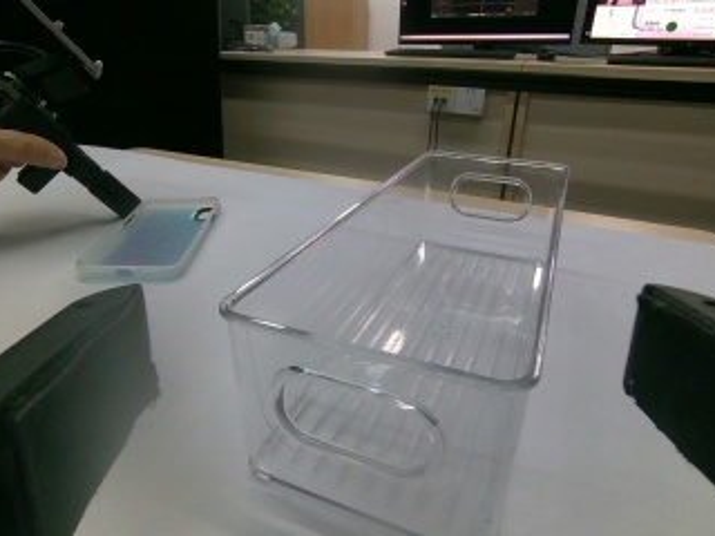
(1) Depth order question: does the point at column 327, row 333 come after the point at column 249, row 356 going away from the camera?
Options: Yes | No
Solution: Yes
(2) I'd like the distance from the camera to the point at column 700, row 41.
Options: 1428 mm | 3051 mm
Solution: 1428 mm
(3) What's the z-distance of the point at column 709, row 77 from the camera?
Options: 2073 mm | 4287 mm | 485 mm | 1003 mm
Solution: 1003 mm
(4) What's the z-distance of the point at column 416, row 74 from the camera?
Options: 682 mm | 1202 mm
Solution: 1202 mm
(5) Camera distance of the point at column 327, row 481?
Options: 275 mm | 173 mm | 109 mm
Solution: 173 mm
